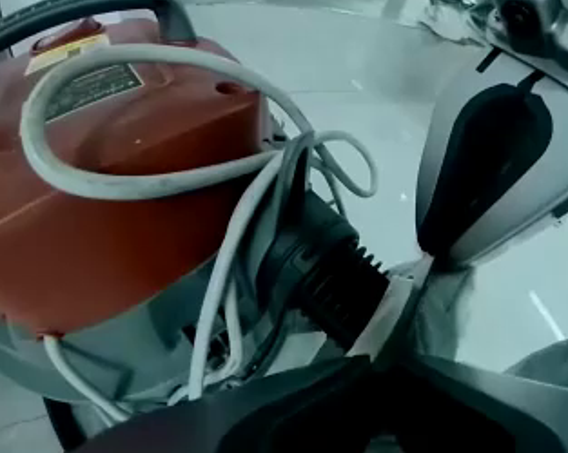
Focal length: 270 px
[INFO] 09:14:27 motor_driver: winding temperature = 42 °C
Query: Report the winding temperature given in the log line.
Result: The winding temperature is 42 °C.
Query: Need the farther of the spot at (289, 240) and the spot at (440, 40) from the camera.
Result: The spot at (440, 40).
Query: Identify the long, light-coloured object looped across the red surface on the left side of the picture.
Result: It is a light-coloured cord.
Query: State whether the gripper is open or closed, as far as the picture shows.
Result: It looks open.
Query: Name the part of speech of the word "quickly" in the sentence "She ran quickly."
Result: The word "quickly" is an adverb.
Query: What's the length of the vector from the black ribbed connector located at (329, 267) to the spot at (147, 140)? No need to be exact.
Result: Close to 0.10 m.
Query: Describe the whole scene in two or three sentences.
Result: A red and grey machine that looks like a canister vacuum cleaner sits on a pale, glossy floor, with a light-coloured cord looped over its side. A black ribbed fitting sticks out from the machine toward the middle of the view. Dark parts that appear to belong to the gripper reach in from the bottom and the right.
